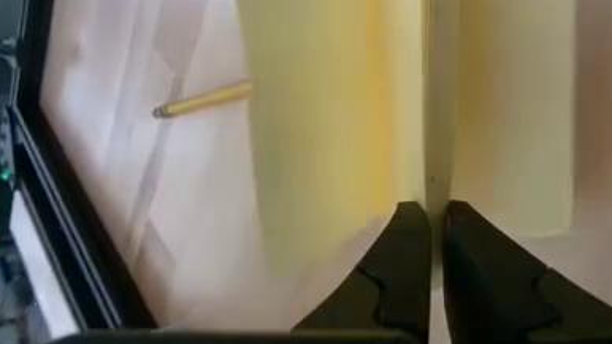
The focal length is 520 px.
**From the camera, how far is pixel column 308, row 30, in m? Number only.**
0.134

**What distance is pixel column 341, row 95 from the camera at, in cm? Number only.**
13.7

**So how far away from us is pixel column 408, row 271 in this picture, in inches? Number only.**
2.9

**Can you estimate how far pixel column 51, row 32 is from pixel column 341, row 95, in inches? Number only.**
17.1

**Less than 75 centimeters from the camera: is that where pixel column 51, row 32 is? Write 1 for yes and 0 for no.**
1

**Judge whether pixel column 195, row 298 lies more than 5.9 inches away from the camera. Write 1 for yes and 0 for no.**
1

